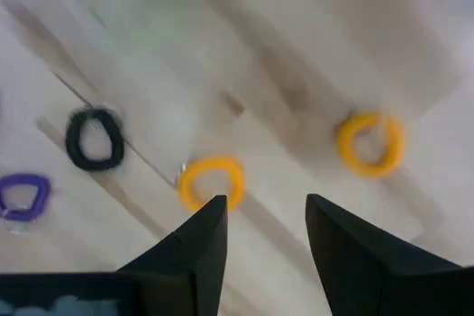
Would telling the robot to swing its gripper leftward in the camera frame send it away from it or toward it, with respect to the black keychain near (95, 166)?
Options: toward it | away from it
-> toward it
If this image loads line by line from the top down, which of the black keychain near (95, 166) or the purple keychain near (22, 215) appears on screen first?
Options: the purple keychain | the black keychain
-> the black keychain
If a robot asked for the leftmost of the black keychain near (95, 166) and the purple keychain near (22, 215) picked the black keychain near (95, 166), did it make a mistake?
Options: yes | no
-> yes
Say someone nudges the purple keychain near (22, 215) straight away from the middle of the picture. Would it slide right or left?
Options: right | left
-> left
